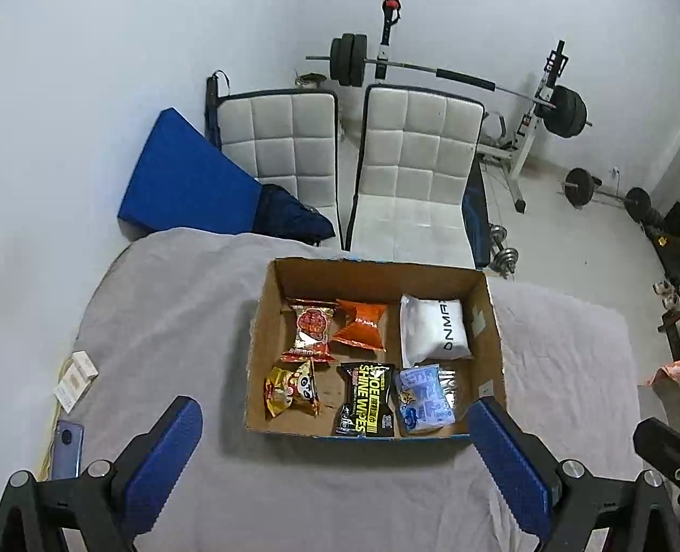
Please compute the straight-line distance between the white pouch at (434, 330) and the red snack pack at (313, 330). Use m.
0.183
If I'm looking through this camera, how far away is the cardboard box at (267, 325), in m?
0.460
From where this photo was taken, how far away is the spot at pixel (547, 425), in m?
0.435
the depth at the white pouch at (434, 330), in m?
0.466
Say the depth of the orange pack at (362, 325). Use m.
0.484
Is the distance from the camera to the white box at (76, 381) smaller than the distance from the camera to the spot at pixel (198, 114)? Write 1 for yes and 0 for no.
1
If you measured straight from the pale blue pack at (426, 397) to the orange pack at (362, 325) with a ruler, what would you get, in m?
0.143
